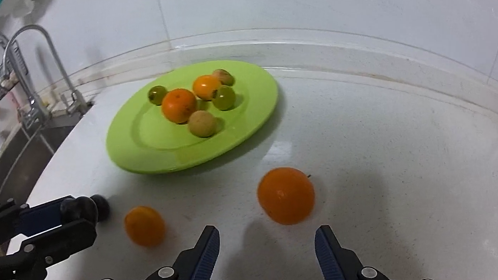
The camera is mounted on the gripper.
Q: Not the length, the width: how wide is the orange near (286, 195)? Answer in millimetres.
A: 39 millimetres
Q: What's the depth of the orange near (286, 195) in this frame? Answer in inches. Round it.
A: 5 inches
